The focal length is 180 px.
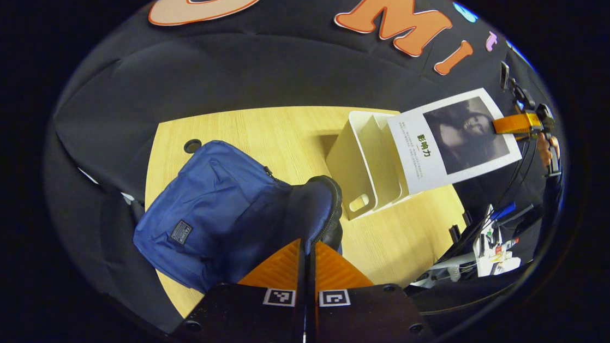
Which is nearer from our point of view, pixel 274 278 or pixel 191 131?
pixel 274 278

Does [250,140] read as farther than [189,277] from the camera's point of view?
Yes

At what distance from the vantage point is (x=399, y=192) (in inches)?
15.03

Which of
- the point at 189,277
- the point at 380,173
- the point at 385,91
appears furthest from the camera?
the point at 385,91

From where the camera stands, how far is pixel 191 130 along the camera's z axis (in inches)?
18.64

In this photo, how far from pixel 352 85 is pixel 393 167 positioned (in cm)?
40.7

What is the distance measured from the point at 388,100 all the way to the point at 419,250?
2.505ft

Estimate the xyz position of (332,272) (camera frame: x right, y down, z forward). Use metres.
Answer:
(0.017, 0.069, 0.088)

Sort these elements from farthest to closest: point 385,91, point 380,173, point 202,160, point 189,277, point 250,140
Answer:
point 385,91 → point 250,140 → point 380,173 → point 202,160 → point 189,277

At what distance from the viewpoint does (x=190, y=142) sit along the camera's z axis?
44.3cm

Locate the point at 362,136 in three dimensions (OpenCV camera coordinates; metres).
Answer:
(0.163, -0.115, 0.472)

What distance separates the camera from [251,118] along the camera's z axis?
0.565 meters

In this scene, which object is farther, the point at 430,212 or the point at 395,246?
the point at 430,212

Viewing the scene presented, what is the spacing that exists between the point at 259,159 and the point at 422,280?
1997mm

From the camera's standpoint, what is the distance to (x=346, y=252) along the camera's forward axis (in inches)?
15.91

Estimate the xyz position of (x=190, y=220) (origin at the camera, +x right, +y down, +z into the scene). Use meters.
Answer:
(-0.218, 0.106, 0.269)

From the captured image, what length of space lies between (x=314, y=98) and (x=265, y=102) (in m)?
0.190

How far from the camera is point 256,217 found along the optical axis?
308mm

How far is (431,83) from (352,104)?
480mm

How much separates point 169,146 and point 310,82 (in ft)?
1.694

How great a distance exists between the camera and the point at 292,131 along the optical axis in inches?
22.83

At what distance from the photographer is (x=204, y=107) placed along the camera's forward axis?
47.8 cm

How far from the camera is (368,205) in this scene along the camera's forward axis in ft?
1.209
